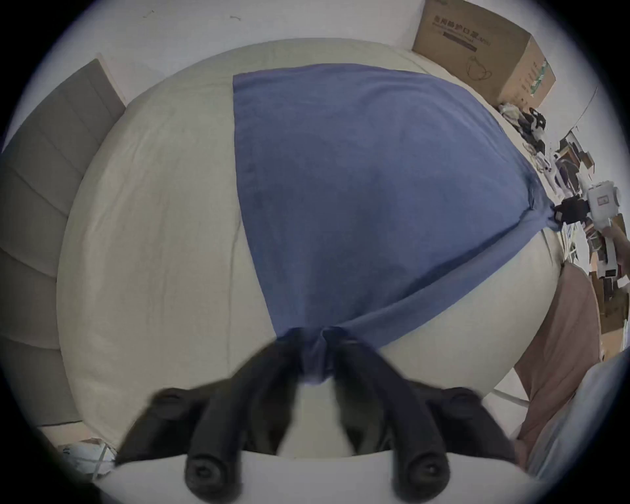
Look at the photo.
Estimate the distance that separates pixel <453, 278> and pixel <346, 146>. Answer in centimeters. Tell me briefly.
Taking depth into account, pixel <453, 278> and pixel <346, 146> are 17.4 cm apart.
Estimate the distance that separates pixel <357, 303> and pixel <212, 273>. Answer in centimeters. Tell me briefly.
Taking depth into account, pixel <357, 303> and pixel <212, 273> are 12.1 cm apart.
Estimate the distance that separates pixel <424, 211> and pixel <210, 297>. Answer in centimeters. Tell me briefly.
Taking depth into account, pixel <424, 211> and pixel <210, 297> are 21.3 cm apart.
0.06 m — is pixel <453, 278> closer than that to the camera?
No.
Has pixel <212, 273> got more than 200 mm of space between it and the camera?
No.
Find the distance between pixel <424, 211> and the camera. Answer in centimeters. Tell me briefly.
Seen from the camera, pixel <424, 211> lies at a depth of 16.4 cm.
